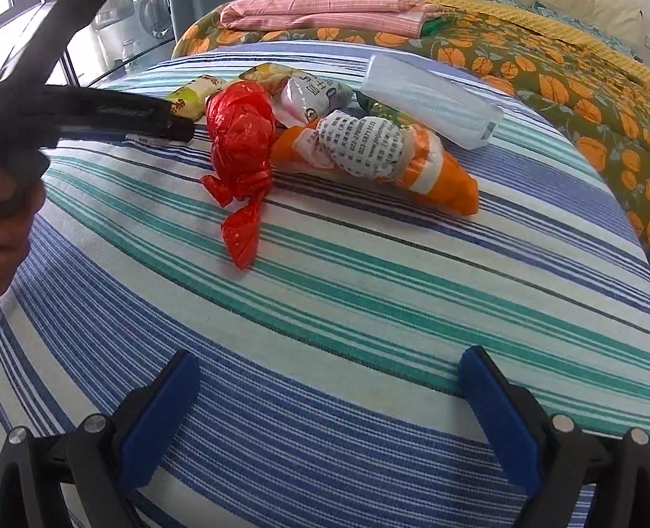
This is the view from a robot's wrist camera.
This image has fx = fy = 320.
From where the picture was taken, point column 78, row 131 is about 12 cm away.
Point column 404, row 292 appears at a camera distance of 13 cm.
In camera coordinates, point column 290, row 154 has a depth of 15 cm.
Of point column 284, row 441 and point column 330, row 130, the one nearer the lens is point column 284, row 441.
